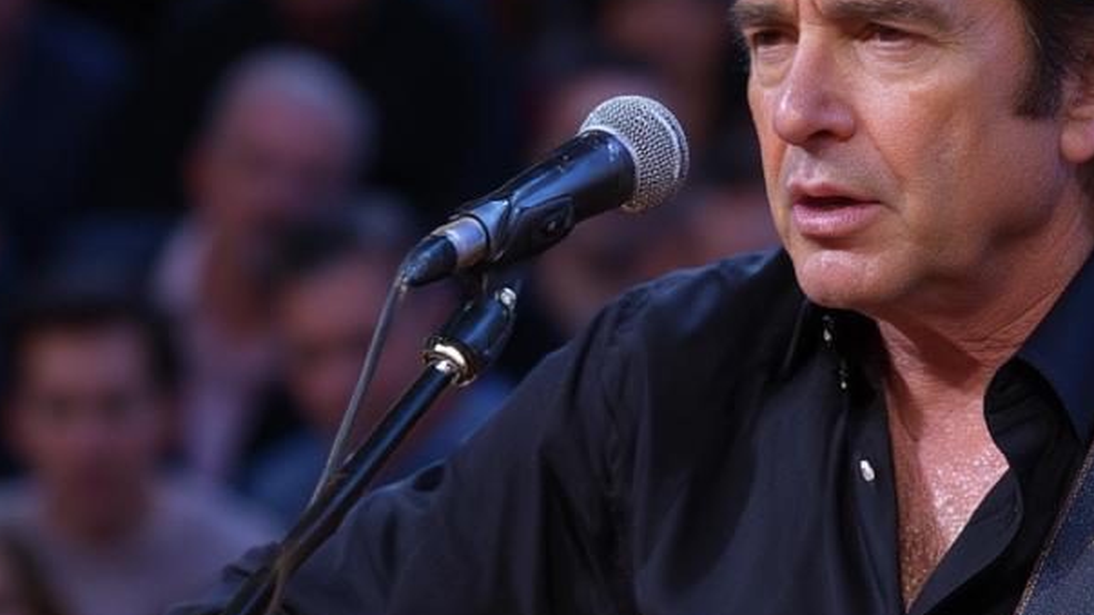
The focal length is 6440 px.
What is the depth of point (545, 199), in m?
6.059
